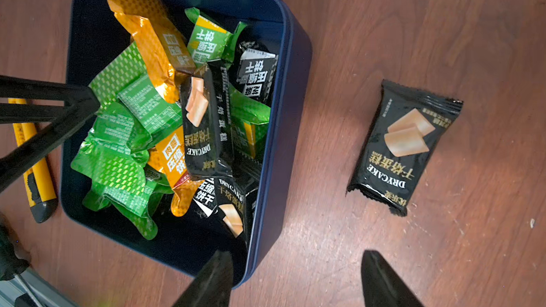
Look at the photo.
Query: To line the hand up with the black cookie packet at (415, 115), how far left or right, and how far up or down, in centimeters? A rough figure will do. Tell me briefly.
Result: Shift it 8 cm right and 3 cm up.
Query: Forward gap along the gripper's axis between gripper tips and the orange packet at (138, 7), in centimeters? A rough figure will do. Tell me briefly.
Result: Around 13 cm to go.
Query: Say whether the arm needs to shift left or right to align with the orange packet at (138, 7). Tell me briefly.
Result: Left, no doubt.
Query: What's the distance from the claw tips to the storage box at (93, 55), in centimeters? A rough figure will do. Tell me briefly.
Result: I'd put it at 24 cm.
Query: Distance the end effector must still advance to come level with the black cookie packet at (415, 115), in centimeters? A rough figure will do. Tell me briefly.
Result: Close to 9 cm.
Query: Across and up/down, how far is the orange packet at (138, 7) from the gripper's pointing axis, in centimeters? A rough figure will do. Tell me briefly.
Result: It's 12 cm left and 9 cm up.
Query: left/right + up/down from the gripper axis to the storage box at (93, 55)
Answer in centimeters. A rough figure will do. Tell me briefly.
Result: You'd move 18 cm left and 5 cm up.
